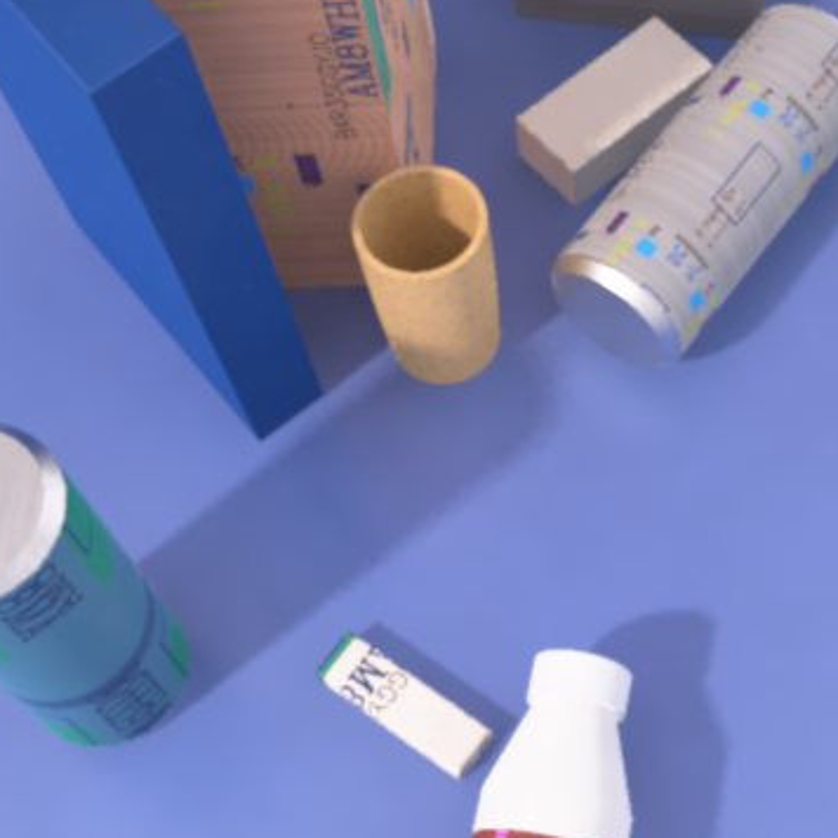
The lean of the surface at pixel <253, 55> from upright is 0 deg.
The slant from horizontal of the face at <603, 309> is 90 deg.
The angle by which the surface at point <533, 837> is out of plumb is 84 deg.
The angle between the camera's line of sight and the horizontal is 62 deg.
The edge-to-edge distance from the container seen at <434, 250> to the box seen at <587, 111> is 0.05 metres.
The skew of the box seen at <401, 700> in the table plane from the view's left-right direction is 38 deg.
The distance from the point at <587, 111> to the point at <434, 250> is 0.08 metres.
